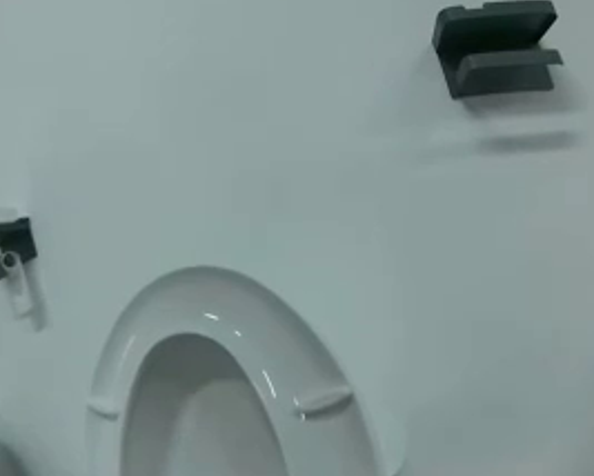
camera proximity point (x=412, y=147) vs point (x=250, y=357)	point (x=250, y=357)
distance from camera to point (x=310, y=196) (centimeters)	58
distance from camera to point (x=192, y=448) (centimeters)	30
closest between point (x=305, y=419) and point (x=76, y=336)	point (x=305, y=419)
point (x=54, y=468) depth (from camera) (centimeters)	76
